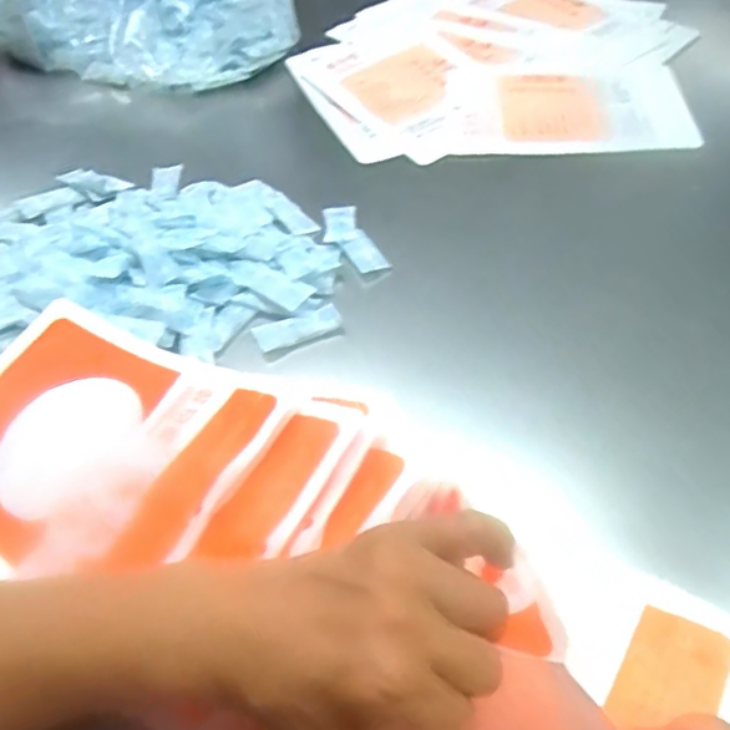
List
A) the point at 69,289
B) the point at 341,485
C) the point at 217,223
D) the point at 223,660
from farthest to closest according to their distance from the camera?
the point at 217,223 > the point at 69,289 > the point at 341,485 > the point at 223,660

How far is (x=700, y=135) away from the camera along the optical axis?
2.322 ft

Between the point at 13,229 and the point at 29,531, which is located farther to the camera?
the point at 13,229

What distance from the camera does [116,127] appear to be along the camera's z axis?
84.7cm

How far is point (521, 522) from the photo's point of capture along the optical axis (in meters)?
0.63

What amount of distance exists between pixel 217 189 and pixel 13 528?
1.242 feet

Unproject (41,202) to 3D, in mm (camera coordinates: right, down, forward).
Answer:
(-315, -158, 679)

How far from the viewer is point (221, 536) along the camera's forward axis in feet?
1.10

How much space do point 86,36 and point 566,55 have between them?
61.1cm

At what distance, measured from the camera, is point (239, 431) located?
0.38 metres

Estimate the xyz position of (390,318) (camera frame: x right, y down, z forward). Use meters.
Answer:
(0.022, -0.039, 0.588)

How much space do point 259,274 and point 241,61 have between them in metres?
0.40

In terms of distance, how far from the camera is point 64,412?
1.528 feet

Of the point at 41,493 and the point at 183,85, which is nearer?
the point at 41,493

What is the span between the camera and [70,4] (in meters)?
0.90

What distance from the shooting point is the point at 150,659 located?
25.0 centimetres

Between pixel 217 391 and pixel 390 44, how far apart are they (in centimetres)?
61.2

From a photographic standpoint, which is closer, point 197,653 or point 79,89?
point 197,653

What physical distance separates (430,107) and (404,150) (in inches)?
3.13

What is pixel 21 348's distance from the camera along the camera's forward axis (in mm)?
509

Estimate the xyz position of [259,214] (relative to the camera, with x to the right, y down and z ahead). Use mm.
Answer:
(-97, -139, 645)

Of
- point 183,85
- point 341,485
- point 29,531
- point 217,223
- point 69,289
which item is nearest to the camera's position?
point 341,485

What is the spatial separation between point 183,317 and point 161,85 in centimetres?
43.5
